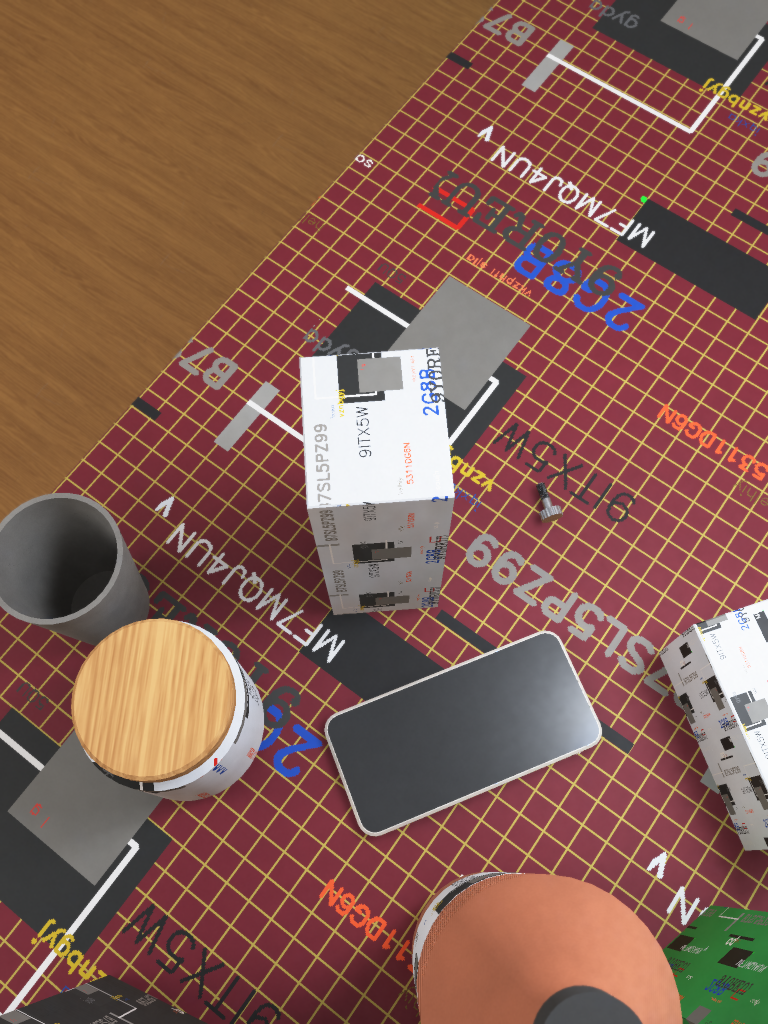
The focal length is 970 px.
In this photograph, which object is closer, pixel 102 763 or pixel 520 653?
pixel 102 763

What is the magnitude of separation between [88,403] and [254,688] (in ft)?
4.166

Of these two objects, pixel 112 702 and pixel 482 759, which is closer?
pixel 112 702

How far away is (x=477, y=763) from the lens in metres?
0.576

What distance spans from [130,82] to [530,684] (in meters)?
1.792

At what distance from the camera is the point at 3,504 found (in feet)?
5.447

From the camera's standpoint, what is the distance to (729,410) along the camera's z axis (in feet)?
2.169

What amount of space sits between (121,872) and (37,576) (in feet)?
0.587

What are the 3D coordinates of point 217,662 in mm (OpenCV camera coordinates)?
(-85, 77, 500)

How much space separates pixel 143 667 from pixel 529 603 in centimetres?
24.6

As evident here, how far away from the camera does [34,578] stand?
568 mm

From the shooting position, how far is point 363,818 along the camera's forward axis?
0.566 meters

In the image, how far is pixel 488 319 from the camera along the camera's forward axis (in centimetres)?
68.8

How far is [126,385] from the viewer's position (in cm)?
173.5

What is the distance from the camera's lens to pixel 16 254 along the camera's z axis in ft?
6.013

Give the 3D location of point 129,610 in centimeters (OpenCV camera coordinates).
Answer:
(-14.8, 5.7, 56.8)

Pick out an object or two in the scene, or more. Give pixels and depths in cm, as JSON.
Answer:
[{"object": "box", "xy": [378, 476], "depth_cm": 43.7}, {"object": "bolt", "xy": [549, 508], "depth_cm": 62.4}]

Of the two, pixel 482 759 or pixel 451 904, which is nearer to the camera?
pixel 451 904
